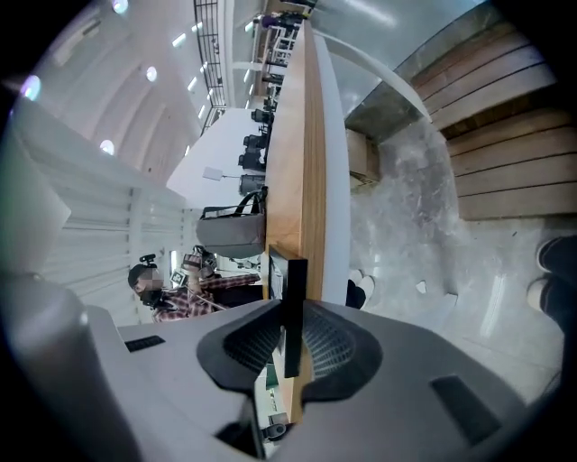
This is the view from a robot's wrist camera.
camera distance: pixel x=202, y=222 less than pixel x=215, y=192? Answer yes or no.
Yes.
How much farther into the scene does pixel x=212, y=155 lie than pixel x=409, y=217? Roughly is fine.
246 centimeters.
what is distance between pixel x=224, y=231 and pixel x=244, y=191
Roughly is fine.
319 centimeters.
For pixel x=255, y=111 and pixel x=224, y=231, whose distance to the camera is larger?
Pixel x=255, y=111.
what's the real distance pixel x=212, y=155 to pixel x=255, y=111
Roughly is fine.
210 centimeters.
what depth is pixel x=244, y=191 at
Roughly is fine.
334 centimeters.
